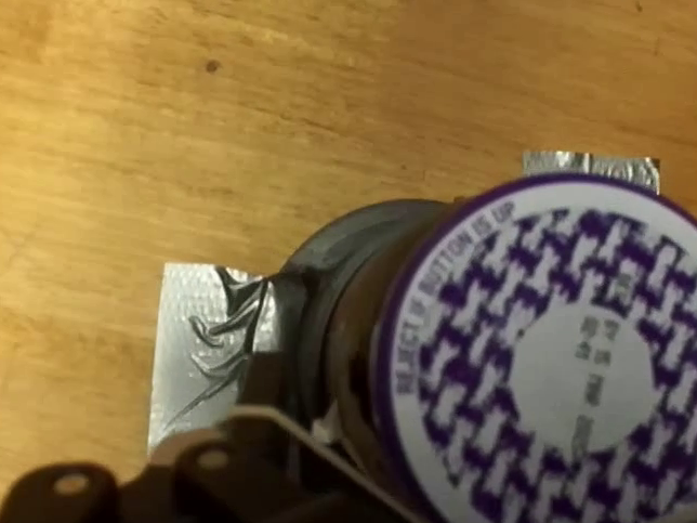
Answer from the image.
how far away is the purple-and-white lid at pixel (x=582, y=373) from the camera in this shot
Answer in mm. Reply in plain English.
It's about 119 millimetres away.
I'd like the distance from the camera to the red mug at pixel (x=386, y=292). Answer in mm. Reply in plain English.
I can't spot any red mug.
